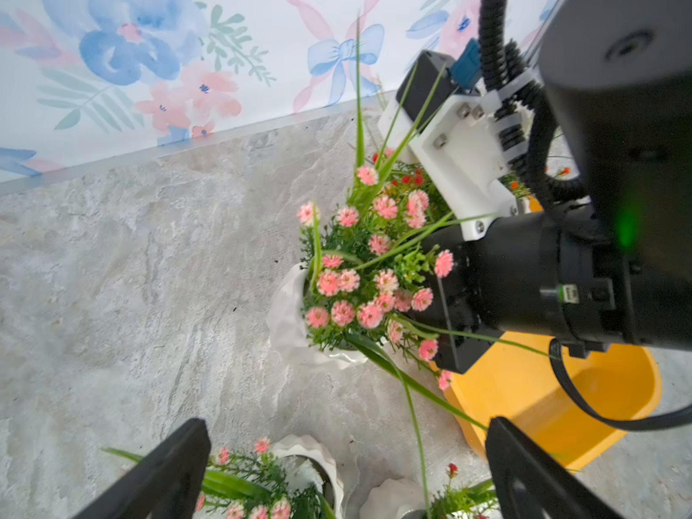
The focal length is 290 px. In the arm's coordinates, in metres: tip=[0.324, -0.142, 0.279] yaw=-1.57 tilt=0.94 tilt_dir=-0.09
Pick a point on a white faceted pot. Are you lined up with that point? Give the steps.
White faceted pot: pixel (304, 447)
Spot straight below the gripper: (320, 421)
Offset right in the image ≈ -0.016 m
Offset up in the image ≈ -0.018 m
Image right, in the arm's axes = (cos(yaw), sin(yaw)) = (cos(-1.57), sin(-1.57)) = (0.001, -1.000)
Image up, in the arm's axes = (-sin(yaw), cos(yaw)) = (1.000, 0.001)
Move = offset right × image right + offset up × image up = -0.016 × (0.001, -1.000) + (-0.018) × (1.000, 0.001) = (-0.018, 0.016) m
New position = tip + move = (0.324, -0.142) + (-0.018, 0.016) = (0.306, -0.126) m
Distance to move = √((-0.018)² + 0.016²) = 0.024 m
Lined up (within 0.02 m)? 0.024 ≥ 0.02, so no
